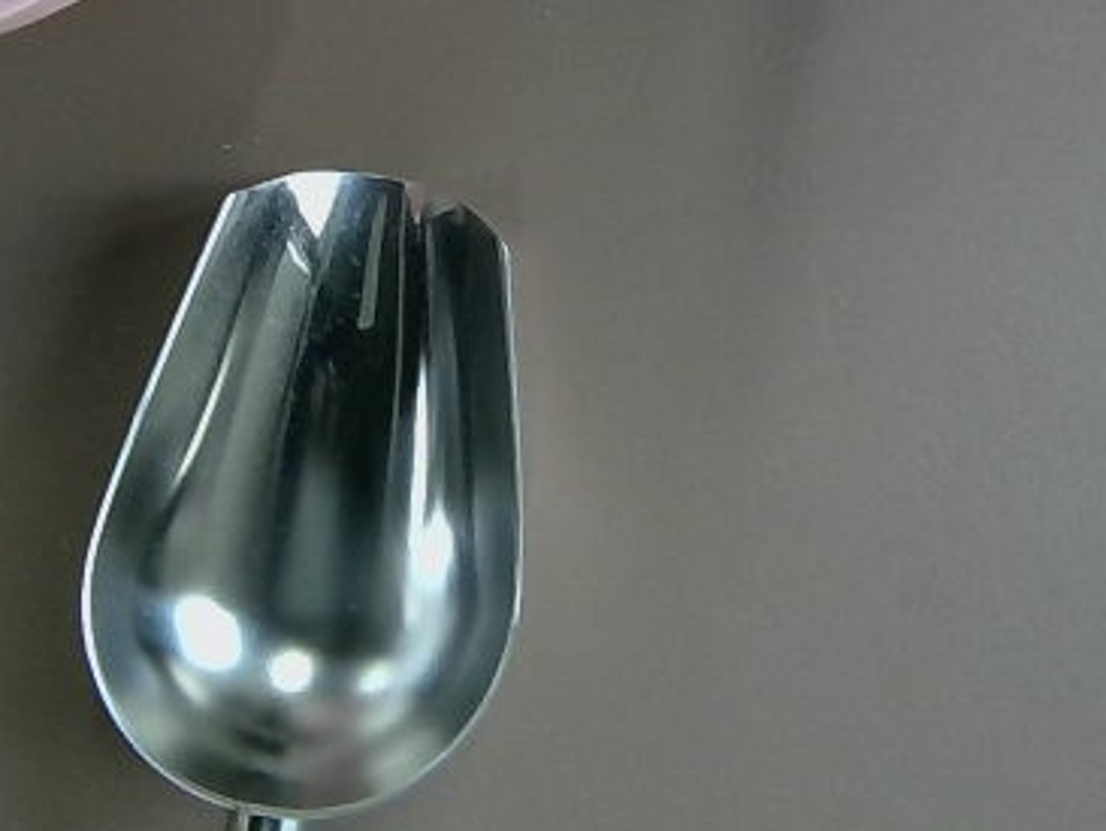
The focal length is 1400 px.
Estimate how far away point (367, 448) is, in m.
0.331
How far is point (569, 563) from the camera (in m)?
0.355
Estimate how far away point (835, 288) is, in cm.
35.8
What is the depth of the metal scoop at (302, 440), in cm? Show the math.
Actual size ≈ 14.7 cm
Opposite edges: (302, 176), (302, 820)
Apparent size = 820 - 176 = 644 px
Distance from the camera = focal length * actual size / apparent size = 1400 * 14.7 / 644 = 32.0 cm
